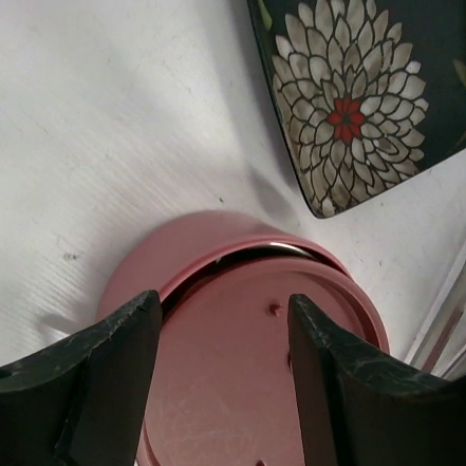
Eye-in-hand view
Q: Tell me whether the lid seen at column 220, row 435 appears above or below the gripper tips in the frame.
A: below
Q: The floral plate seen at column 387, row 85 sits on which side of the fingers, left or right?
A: right
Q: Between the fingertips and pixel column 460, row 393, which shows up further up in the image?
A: the fingertips
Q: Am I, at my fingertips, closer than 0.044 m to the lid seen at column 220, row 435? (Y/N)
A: N
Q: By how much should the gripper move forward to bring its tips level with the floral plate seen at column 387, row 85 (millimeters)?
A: approximately 177 mm
